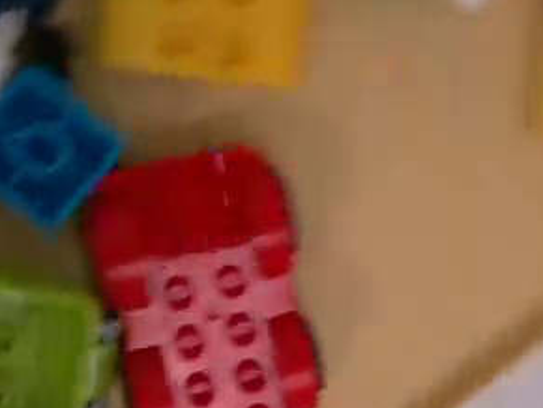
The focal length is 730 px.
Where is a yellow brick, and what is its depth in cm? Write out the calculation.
Pixel: (203, 14)
Edge pixels: (98, 5), (307, 35)
Span in the image = sqrt((307 - 98)^2 + (35 - 5)^2) = 211 px
Real span: about 6.0 cm
Distance from the camera = focal length * real span / span in the image = 730 * 6.0 / 211 = 20.8 cm
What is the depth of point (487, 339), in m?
0.28
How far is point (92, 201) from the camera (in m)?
0.21
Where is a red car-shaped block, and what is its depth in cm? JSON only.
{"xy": [212, 302], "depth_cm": 22.0}
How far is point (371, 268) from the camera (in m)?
0.26
